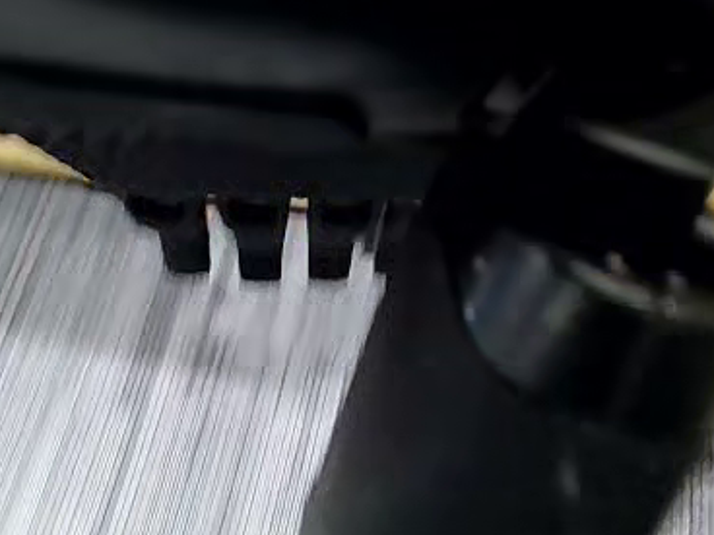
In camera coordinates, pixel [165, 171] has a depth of 6.8 cm.
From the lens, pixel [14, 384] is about 59.1 cm away.
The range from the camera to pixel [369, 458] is 6.0 cm.
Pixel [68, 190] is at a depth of 71.2 cm.
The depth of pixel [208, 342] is 61.6 cm.
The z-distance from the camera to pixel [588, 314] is 4.6 cm.
